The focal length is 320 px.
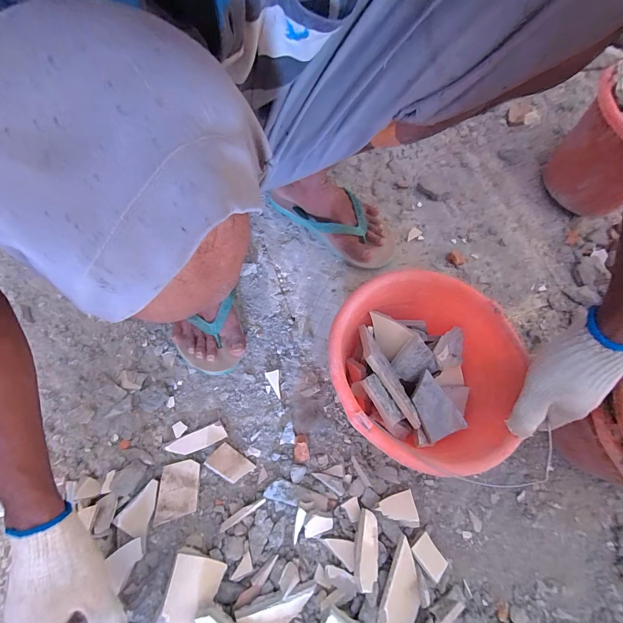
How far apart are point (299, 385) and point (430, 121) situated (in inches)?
15.54

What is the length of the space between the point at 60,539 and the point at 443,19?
1.840 feet

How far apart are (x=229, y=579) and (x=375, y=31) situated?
64.0 cm

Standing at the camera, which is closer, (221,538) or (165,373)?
(221,538)

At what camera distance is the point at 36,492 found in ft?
0.982

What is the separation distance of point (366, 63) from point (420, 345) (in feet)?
1.003

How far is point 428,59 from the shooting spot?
0.260 m

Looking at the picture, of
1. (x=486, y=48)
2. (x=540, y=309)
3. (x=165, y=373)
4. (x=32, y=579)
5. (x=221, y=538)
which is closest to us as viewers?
(x=486, y=48)

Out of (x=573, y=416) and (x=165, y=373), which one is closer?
(x=573, y=416)

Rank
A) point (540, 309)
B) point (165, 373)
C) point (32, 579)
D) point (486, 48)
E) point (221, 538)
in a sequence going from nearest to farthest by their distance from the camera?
point (486, 48) < point (32, 579) < point (221, 538) < point (165, 373) < point (540, 309)

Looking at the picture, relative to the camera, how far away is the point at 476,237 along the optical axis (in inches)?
25.30

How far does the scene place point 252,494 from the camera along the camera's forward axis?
465 millimetres

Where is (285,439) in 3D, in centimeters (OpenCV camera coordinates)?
(-4.1, 20.4, 49.1)

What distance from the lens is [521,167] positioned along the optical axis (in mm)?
695

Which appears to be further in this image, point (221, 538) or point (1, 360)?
point (221, 538)

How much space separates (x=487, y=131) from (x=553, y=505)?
2.359 feet

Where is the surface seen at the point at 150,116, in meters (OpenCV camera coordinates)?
(-0.052, -0.063, 0.104)

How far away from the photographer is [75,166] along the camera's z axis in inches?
4.01

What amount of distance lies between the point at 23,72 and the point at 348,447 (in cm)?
51.4

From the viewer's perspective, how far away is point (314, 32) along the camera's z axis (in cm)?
22.3

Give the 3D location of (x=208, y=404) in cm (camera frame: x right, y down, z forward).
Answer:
(-16.9, 15.3, 50.6)

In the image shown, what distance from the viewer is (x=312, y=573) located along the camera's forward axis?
0.435 metres

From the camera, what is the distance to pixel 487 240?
64.0 cm
